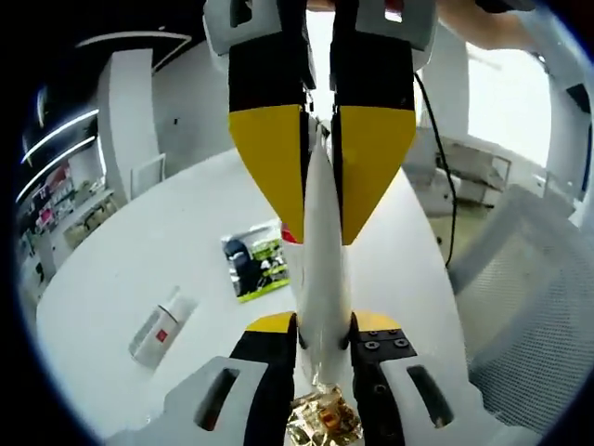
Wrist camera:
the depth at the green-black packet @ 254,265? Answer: Somewhere near 0.271 m.
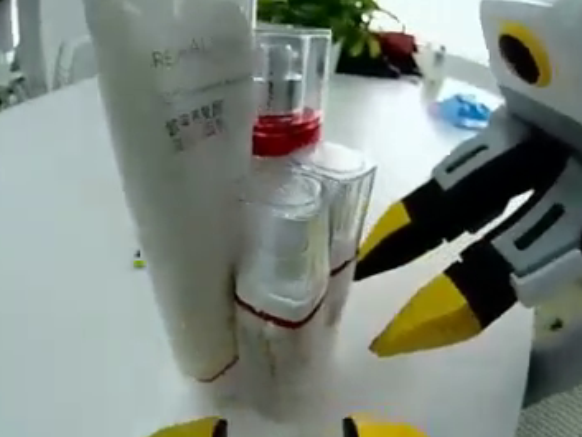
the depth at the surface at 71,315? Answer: Somewhere near 0.194 m.
